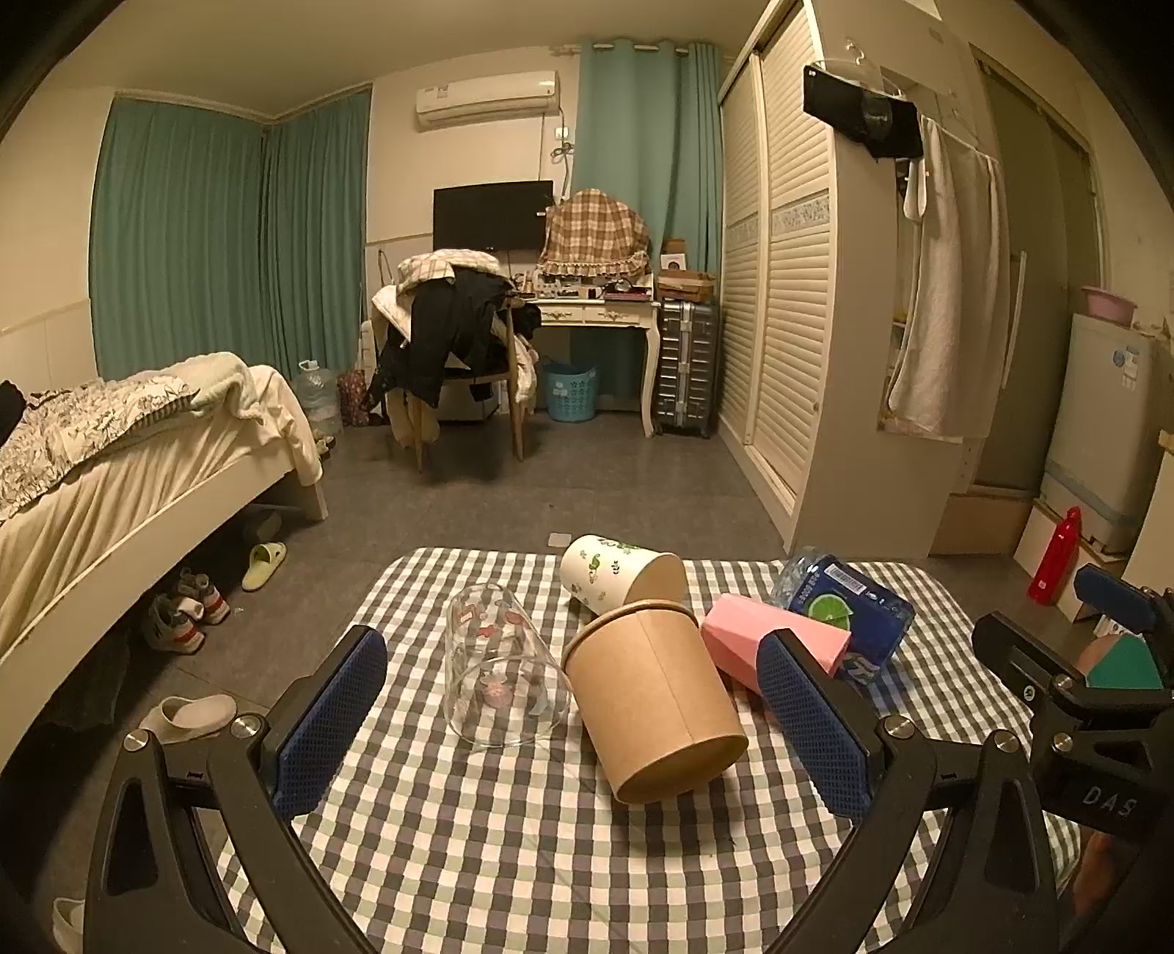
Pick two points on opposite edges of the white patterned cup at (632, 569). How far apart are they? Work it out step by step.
True span ≈ 9.6 cm
Edge pixels: (559, 580), (682, 562)
Span in pixels = sqrt((682 - 559)^2 + (580 - 562)^2) = 124 px
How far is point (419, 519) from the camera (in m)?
1.50
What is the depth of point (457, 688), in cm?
27.5
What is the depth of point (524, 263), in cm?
231.0
